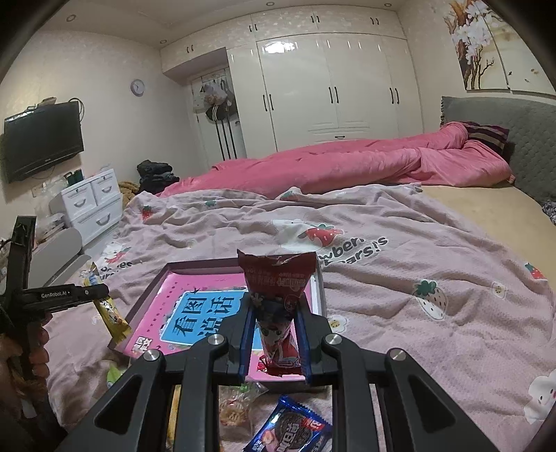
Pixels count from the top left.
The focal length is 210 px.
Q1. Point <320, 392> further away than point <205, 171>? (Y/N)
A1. N

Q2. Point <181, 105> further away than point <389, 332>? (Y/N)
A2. Y

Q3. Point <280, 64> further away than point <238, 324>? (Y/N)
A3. Y

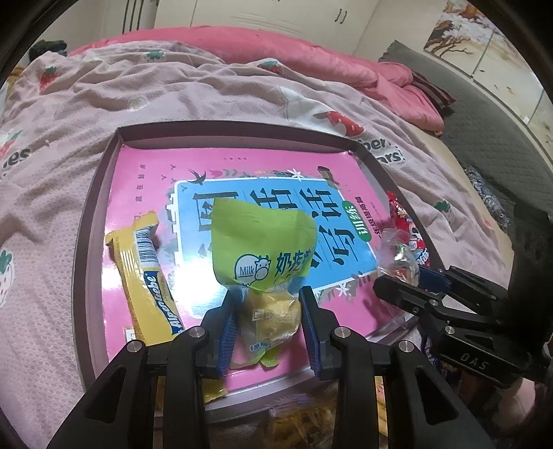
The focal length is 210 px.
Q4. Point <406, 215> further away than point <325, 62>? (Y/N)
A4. N

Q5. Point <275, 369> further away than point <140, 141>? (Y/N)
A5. N

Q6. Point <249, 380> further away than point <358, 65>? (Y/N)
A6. N

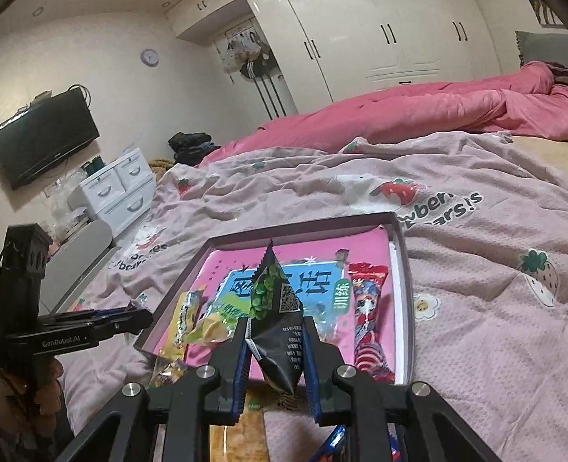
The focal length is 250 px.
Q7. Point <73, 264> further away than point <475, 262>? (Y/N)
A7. Y

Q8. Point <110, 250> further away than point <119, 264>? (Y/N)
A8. Y

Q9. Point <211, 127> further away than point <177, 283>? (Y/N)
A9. Y

